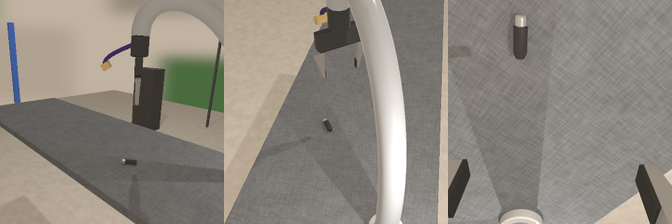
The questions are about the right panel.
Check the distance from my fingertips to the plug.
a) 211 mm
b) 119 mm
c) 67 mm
a
